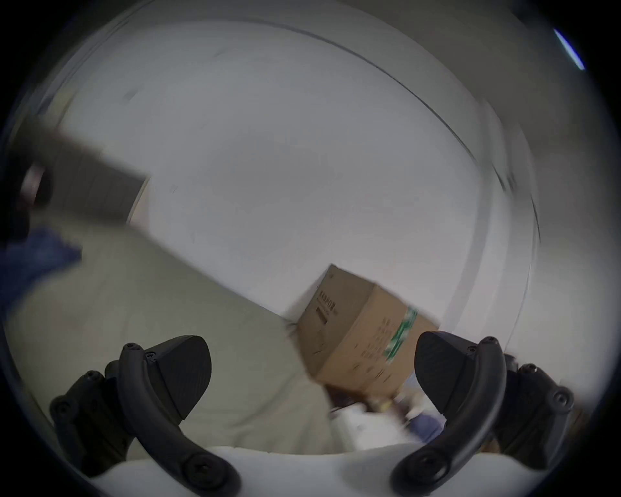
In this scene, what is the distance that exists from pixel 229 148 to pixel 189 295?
1.02m

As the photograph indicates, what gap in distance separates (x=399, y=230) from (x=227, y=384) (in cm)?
150.4

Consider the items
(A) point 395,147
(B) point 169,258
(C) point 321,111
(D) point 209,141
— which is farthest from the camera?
(A) point 395,147

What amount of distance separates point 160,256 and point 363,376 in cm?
128.9

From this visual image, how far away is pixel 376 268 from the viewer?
1375 millimetres

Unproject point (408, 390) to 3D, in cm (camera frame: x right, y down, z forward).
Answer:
(61.3, 89.0, 82.2)

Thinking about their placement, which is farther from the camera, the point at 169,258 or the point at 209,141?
the point at 209,141

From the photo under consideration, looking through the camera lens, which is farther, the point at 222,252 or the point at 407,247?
the point at 407,247

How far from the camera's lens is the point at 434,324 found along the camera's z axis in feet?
2.55

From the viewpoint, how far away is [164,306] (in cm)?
52.6

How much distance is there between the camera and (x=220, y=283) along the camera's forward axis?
3.727ft

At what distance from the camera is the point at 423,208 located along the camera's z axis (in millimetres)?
1461

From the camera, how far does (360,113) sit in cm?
132.5

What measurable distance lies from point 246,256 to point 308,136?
3.269 feet

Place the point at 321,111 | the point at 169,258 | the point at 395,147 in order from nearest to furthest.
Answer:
the point at 169,258 < the point at 321,111 < the point at 395,147

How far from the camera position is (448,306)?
1.55 m

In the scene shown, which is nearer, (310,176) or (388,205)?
(310,176)

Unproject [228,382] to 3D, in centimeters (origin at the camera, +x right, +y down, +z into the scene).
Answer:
(-24.0, 39.0, 41.0)

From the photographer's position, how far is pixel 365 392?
28.08 inches

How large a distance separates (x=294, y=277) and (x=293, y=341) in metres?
0.43

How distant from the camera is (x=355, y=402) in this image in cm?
62.8

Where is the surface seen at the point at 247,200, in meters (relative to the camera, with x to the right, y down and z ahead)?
(-0.423, -0.326, 1.168)

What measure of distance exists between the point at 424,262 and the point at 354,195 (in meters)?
0.89
